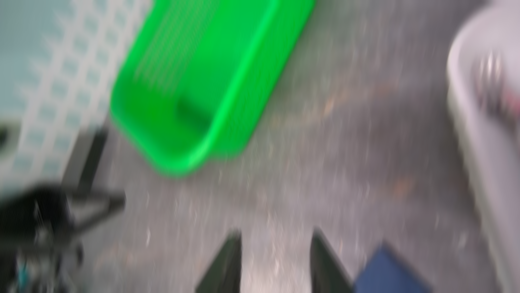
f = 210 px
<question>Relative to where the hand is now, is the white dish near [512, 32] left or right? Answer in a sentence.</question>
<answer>To grasp the white dish near [512, 32], the jaws have to slide right.</answer>
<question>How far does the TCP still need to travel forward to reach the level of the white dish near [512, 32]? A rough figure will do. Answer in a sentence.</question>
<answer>To be level with the white dish near [512, 32], the gripper must still advance 122 mm.</answer>
